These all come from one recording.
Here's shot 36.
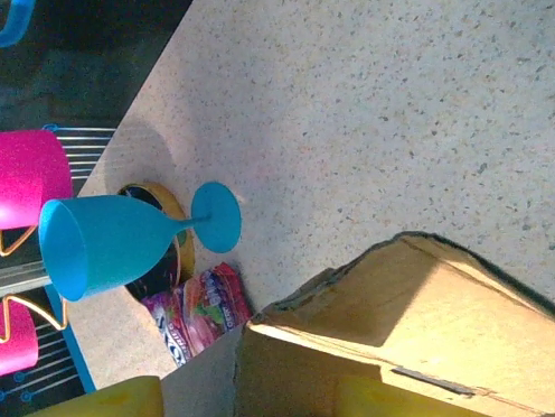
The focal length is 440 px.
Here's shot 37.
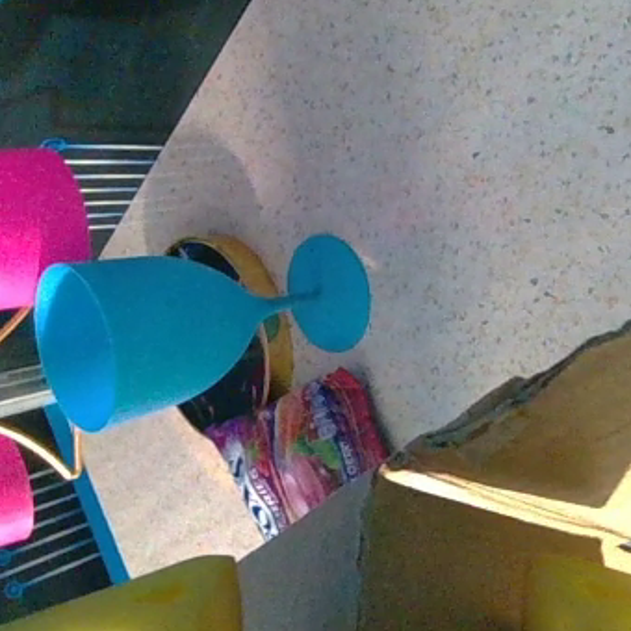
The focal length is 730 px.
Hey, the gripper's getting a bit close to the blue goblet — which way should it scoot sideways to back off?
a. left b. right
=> b.
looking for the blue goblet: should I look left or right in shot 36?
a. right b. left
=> b.
